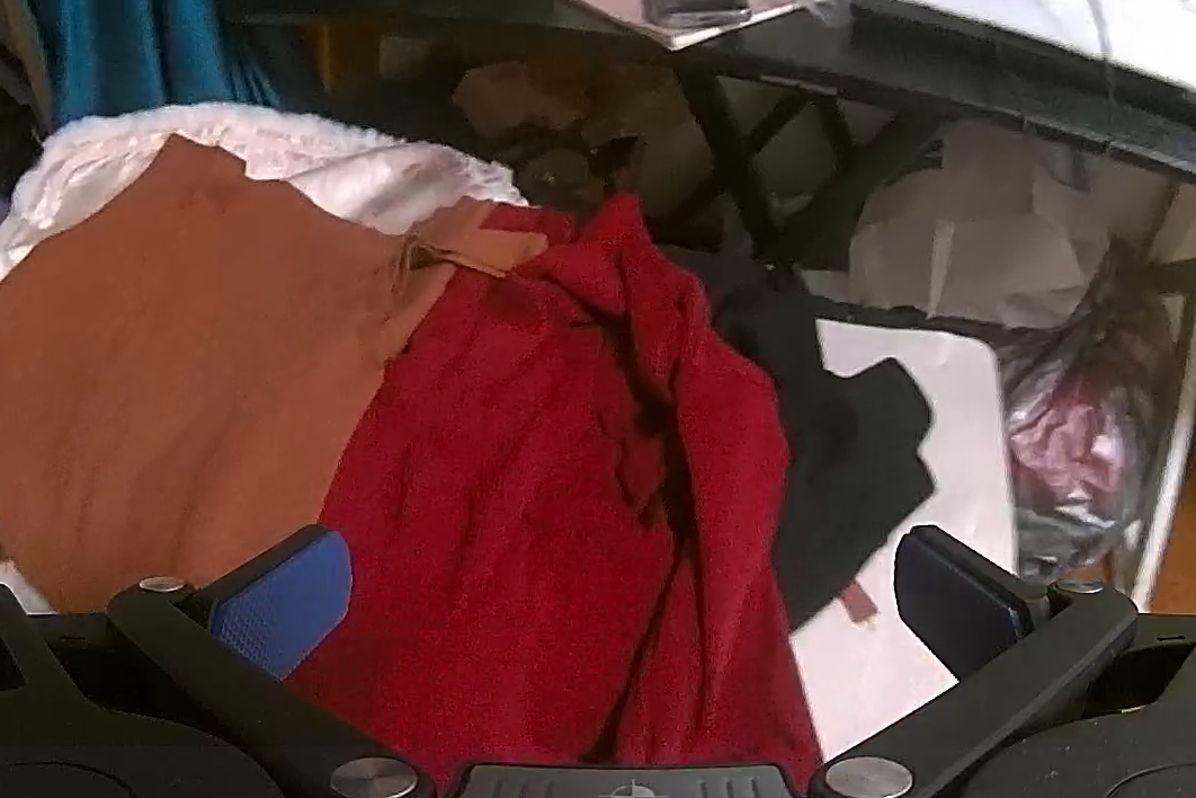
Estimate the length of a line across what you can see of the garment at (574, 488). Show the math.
True size ~ 25.2 cm
Endpoints: (331, 486), (780, 490)
Size in pixels = sqrt((780 - 331)**2 + (490 - 486)**2) = 449 px
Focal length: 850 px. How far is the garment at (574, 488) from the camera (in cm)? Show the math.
Depth = focal length * true size / size in pixels = 850 * 25.2 / 449 = 47.7 cm
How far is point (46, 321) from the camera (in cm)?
55.7
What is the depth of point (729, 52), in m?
0.630
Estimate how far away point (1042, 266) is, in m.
0.942
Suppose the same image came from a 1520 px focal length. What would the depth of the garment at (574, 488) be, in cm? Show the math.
Depth = focal length * true size / size in pixels = 1520 * 25.2 / 449 = 85.3 cm
